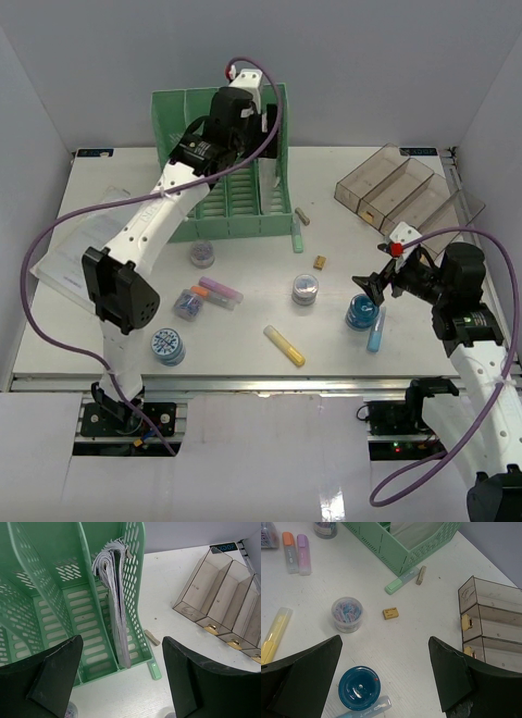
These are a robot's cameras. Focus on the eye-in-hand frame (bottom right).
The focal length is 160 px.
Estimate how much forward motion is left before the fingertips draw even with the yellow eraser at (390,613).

About 166 millimeters

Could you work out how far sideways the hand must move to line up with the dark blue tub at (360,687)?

Left: 42 millimeters

